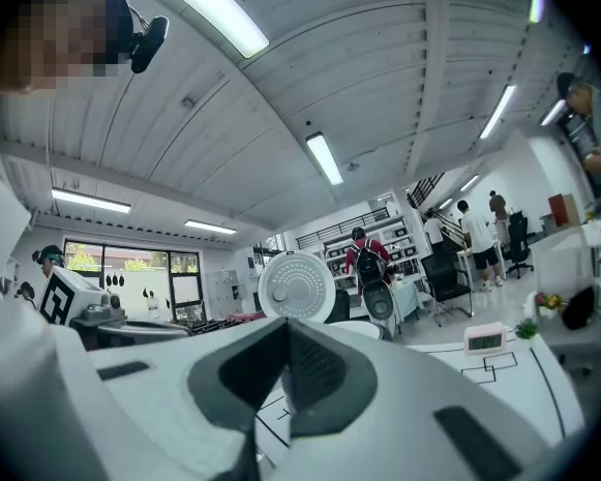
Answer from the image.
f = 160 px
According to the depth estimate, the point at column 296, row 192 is 10 ft from the camera.
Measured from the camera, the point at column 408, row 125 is 6 ft away.
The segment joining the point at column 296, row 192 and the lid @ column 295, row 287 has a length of 9 ft.
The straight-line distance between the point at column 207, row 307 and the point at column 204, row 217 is 9 ft.
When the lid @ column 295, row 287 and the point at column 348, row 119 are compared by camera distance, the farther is the point at column 348, row 119.
